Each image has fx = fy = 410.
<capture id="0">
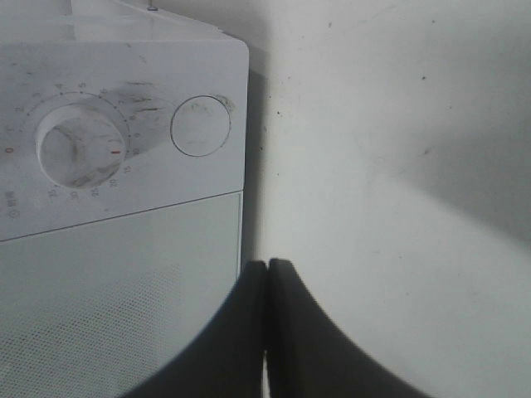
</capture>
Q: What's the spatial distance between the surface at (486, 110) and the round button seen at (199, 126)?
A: 145 mm
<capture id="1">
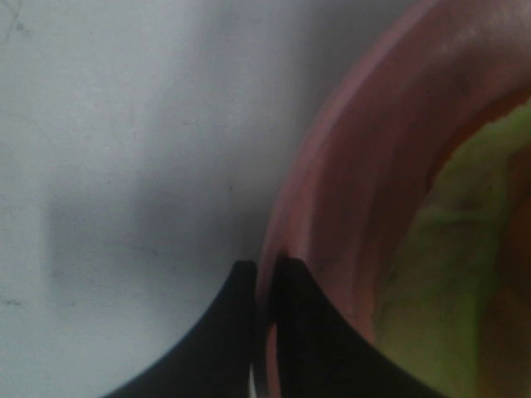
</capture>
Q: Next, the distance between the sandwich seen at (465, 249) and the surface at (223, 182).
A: 74 mm
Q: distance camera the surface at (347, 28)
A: 118 mm
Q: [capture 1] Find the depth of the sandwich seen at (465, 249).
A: 121 mm
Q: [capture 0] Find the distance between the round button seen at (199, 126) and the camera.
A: 233 mm
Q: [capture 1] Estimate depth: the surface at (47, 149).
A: 117 mm
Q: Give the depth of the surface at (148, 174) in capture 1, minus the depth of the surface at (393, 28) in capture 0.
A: -42 mm
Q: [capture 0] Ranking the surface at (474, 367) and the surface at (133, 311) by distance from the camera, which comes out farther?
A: the surface at (133, 311)
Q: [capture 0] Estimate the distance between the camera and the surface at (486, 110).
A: 137 mm
